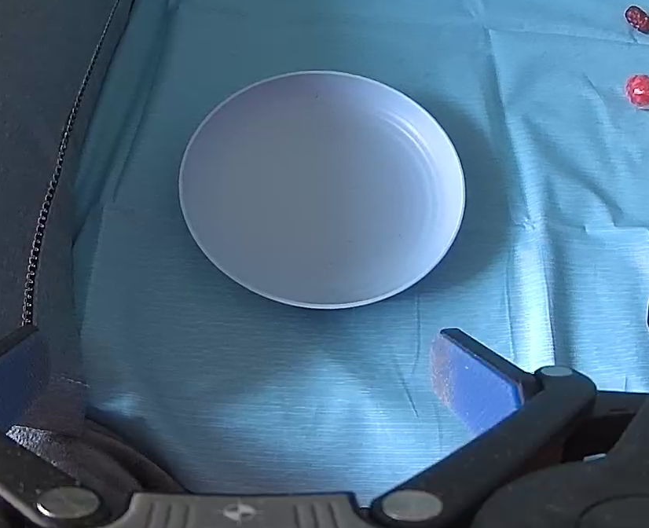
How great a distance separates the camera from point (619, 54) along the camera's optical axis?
1.617 feet

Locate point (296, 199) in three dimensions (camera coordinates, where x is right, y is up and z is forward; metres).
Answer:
(-0.019, 0.045, 0.404)

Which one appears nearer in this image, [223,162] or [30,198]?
[30,198]

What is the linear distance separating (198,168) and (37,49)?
14.2cm

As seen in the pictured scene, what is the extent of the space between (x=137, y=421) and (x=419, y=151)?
268 millimetres

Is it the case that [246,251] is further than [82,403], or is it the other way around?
[246,251]

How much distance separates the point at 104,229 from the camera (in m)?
0.38

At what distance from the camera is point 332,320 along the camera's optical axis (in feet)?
1.22

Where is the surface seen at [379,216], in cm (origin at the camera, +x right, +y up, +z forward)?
(3.8, 3.2, 39.9)

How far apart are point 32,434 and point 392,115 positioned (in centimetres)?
32.9

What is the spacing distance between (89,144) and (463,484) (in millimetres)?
414

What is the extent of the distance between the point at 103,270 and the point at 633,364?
0.36m

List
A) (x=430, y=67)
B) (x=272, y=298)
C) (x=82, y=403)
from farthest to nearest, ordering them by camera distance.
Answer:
(x=430, y=67) → (x=272, y=298) → (x=82, y=403)

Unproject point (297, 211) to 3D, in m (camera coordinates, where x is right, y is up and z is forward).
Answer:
(-0.019, 0.036, 0.399)

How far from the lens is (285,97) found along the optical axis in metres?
0.43

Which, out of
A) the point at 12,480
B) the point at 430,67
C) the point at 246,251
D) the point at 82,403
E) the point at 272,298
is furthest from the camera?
the point at 430,67

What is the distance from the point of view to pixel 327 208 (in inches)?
15.85

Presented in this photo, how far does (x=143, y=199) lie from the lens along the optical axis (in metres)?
0.39

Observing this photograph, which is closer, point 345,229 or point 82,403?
point 82,403

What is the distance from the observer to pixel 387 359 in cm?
36.3

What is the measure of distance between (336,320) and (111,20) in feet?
1.05

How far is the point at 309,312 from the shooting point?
0.37 m

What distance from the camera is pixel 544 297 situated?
1.255 feet
